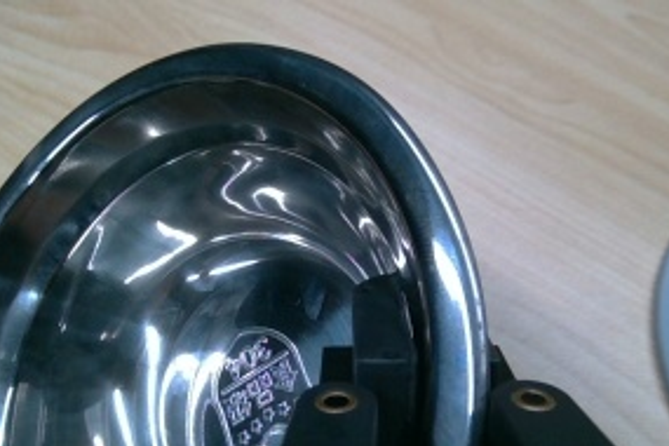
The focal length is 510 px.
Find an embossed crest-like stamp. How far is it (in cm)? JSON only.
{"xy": [261, 381], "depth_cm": 15.6}
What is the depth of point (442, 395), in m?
0.073
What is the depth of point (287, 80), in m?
0.105
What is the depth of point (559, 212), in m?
0.205
